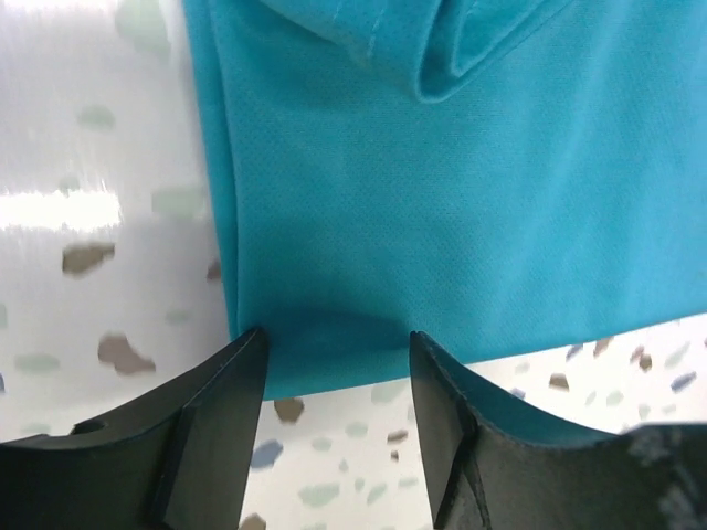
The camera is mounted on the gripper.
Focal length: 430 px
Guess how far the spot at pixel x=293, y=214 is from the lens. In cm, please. About 13.5 cm
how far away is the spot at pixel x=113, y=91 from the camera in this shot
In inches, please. About 4.3 in
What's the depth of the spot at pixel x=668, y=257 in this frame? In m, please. About 0.199 m
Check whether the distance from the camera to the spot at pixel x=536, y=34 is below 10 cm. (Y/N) N
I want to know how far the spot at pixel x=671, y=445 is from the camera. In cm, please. About 3.3 cm
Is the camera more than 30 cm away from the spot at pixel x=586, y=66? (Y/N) N
